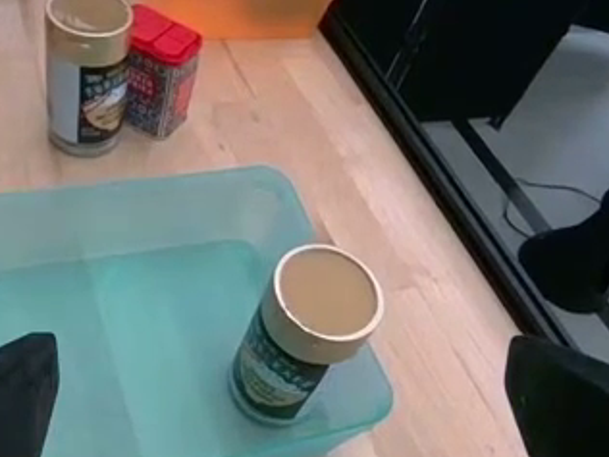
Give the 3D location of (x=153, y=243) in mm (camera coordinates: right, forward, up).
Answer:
(-107, 428, -11)

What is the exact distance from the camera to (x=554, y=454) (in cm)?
9.7

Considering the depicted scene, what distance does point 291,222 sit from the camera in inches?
16.22

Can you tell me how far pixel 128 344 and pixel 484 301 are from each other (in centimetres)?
27.4

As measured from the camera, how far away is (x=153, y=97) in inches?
18.65

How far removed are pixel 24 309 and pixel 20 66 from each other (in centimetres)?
24.2

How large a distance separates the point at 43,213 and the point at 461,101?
179.0cm

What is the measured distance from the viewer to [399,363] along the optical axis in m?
0.439

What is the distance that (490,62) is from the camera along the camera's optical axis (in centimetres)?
189.3

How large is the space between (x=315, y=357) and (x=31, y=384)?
0.749 ft

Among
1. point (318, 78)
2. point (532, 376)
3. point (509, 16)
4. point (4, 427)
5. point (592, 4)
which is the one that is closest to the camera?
point (4, 427)

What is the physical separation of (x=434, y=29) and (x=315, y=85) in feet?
3.945

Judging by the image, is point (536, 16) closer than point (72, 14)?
No

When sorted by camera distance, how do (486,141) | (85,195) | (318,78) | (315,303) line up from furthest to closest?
(486,141), (318,78), (85,195), (315,303)

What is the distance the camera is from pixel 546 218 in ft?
6.361

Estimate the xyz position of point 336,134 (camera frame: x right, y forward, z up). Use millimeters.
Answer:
(26, 574, 85)

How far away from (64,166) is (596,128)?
2.269 m

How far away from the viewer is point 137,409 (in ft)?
1.180

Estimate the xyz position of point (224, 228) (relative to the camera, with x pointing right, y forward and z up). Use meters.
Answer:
(-0.058, 0.440, 0.000)

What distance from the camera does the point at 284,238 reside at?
1.394 feet

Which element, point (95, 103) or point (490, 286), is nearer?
point (95, 103)

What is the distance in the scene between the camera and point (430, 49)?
69.25 inches

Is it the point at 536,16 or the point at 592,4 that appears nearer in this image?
the point at 536,16
